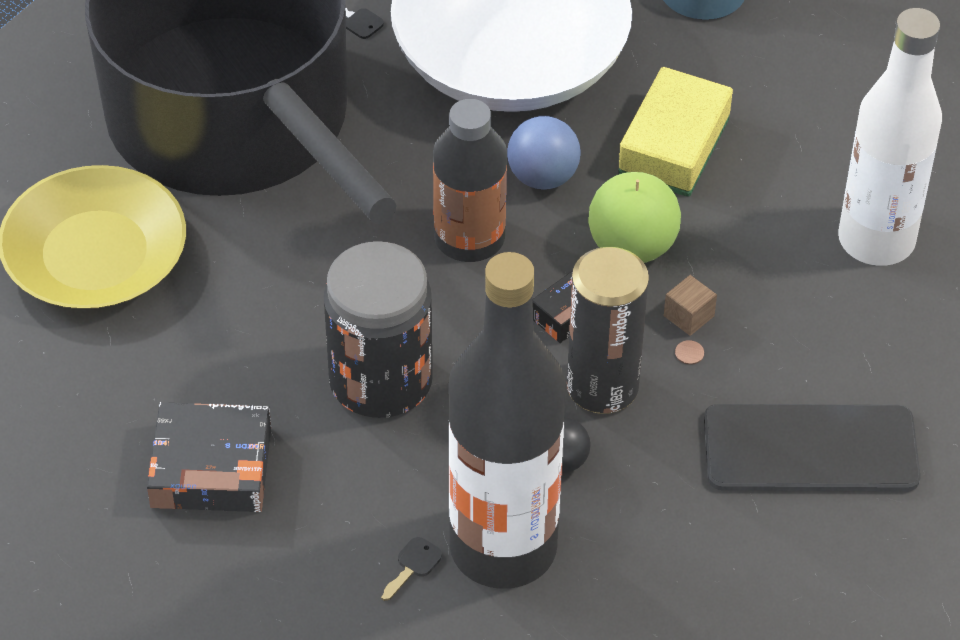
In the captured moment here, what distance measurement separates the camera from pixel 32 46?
7.011ft

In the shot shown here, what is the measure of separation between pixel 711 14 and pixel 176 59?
44.0 centimetres

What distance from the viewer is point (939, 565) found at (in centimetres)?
182.8

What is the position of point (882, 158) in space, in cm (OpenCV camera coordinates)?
(29.4, -11.8, 190.7)

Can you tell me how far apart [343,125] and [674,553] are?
0.474 metres

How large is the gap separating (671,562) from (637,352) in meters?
0.153

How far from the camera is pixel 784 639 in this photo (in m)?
1.790

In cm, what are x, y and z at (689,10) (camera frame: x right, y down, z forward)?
(17.2, -25.5, 215.1)

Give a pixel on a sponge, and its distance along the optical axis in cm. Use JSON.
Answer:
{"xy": [676, 129], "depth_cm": 203.5}

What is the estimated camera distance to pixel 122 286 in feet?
6.464

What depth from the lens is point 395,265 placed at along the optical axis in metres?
1.839

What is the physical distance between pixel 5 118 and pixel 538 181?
1.424ft

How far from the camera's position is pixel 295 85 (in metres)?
1.970

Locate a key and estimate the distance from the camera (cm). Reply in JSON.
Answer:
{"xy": [363, 23], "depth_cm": 215.1}

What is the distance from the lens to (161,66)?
83.39 inches

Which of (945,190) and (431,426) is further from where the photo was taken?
(945,190)

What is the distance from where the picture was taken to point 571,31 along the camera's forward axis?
214.1 cm

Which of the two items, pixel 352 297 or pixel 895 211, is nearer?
pixel 352 297

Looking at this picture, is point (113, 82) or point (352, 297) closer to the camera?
point (352, 297)
